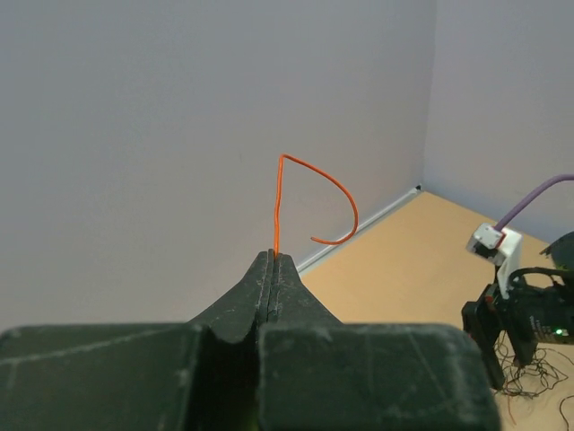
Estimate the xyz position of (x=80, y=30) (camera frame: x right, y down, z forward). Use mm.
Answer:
(-240, -218, 397)

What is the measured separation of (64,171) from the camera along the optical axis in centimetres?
45.5

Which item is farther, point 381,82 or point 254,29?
point 381,82

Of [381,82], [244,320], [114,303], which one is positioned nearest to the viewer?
[244,320]

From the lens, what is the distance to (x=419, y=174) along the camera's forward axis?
3.257 ft

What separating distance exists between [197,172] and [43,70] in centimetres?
24.2

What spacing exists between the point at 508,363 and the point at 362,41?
2.054 feet

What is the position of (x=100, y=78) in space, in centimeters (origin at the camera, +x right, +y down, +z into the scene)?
(-23.5, -17.6, 43.1)

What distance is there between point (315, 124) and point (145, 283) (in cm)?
42.8

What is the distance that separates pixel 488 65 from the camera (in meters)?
0.722

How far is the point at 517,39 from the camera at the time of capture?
25.96 inches

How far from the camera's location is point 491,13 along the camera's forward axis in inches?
26.48

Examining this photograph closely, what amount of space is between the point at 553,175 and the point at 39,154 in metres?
0.908

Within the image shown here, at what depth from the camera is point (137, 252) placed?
575mm

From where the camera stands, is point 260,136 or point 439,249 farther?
point 439,249

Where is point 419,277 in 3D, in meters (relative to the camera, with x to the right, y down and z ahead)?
(0.282, 0.123, 0.762)

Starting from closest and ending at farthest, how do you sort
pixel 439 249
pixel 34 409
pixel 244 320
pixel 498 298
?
pixel 34 409, pixel 244 320, pixel 498 298, pixel 439 249

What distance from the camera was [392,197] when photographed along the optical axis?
965 millimetres

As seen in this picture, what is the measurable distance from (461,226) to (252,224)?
525 millimetres

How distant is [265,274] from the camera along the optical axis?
4.48 inches

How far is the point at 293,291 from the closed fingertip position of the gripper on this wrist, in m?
0.051

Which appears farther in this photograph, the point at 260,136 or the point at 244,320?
the point at 260,136

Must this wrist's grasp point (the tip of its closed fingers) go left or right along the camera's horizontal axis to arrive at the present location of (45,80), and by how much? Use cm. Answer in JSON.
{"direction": "left", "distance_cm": 27.5}

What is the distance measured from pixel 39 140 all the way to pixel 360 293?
61.8 cm

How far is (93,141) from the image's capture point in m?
0.459

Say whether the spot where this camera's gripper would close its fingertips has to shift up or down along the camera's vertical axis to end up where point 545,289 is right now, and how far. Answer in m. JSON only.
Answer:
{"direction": "down", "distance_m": 0.058}

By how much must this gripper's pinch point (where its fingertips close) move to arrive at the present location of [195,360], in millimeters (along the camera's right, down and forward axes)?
(-4, -1, -111)
